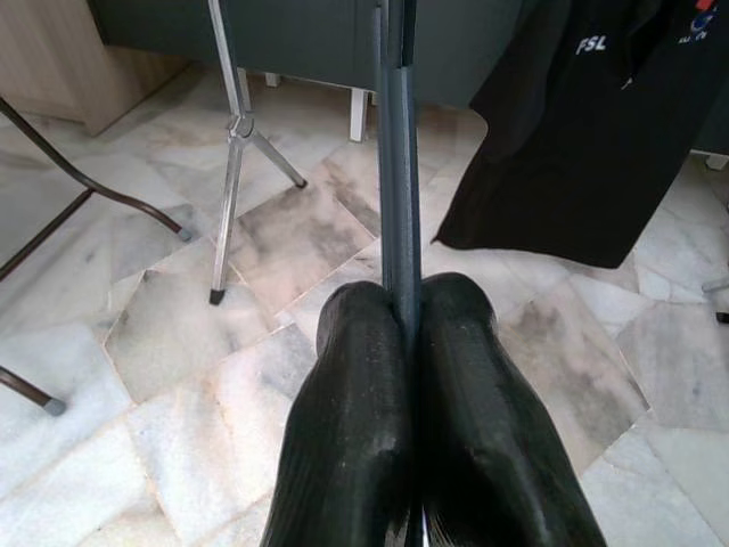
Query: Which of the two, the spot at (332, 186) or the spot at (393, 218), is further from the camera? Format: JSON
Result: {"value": "spot at (332, 186)"}
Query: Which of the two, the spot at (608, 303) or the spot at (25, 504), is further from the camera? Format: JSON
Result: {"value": "spot at (608, 303)"}
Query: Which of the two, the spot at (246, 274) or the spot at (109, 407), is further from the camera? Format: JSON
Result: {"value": "spot at (246, 274)"}
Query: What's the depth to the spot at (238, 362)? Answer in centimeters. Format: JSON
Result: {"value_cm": 87.5}
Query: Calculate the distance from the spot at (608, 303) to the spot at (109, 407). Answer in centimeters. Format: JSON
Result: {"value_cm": 102.8}
